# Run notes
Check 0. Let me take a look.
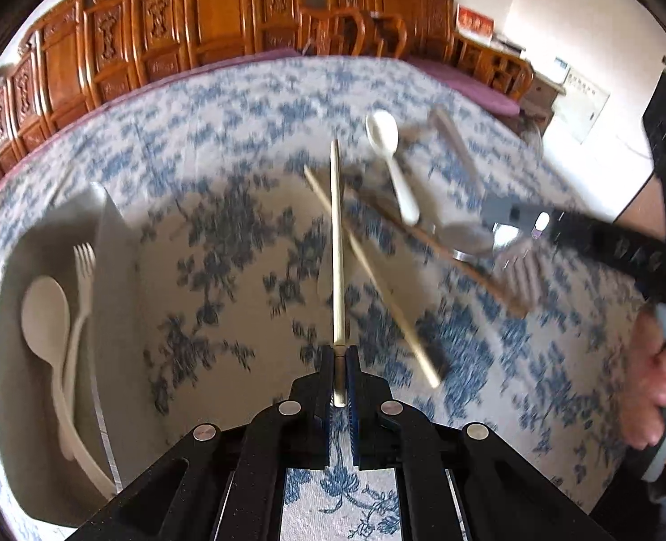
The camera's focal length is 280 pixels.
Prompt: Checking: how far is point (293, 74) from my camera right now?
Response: Looks like 38.8 centimetres.

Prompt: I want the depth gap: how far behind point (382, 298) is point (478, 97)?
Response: About 56.3 centimetres.

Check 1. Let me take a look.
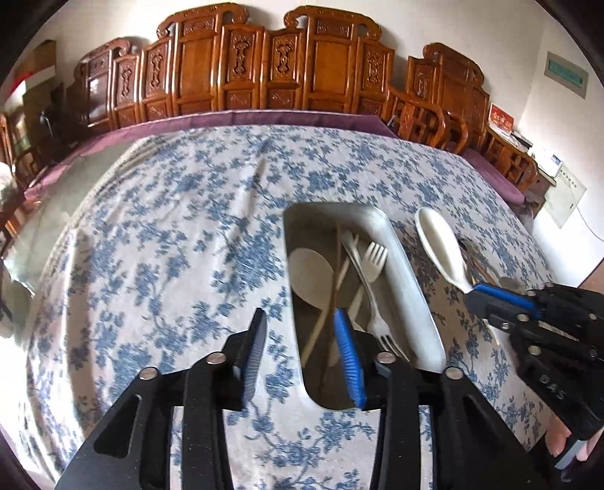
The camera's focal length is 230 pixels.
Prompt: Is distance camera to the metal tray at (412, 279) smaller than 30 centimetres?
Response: Yep

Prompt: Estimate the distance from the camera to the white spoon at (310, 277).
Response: 22.2 centimetres, roughly.

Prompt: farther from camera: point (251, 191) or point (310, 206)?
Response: Point (251, 191) is the farther one.

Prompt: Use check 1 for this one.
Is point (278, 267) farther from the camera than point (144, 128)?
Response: Nope

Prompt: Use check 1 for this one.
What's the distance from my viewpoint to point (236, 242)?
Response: 27.8 centimetres, roughly.

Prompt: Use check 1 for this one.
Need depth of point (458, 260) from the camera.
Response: Close to 14.8 centimetres.

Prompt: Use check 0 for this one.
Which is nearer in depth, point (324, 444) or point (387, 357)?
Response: Looks like point (324, 444).

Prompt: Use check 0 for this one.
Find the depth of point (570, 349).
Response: Looks like 15.4 centimetres.

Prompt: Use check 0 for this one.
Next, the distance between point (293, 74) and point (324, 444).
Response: 51.2 centimetres or so.

